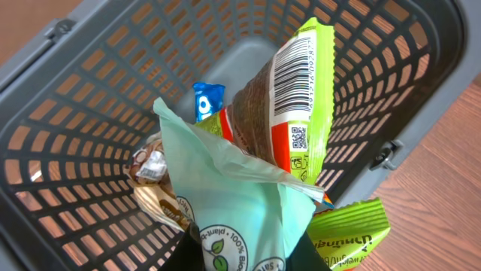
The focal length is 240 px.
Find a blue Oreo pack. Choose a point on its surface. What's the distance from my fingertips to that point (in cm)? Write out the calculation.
Where the fingertips would meet: at (239, 222), depth ≈ 9.5 cm
Blue Oreo pack: at (209, 92), depth ≈ 43.0 cm
Forward = object depth − fingertip depth = 43.0 − 9.5 = 33.5 cm
Right of the fingertips ≈ -5.6 cm
Down from the fingertips ≈ -11.0 cm
Distance = √(forward² + right² + down²) = √(33.5² + (-5.6)² + (-11.0)²) = 35.7 cm
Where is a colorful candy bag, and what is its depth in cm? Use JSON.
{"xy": [349, 229], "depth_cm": 9.7}
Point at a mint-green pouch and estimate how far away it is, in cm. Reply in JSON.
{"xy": [246, 202], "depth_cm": 6.6}
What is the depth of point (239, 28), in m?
0.432
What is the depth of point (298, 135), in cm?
8.6
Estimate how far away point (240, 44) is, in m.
0.466
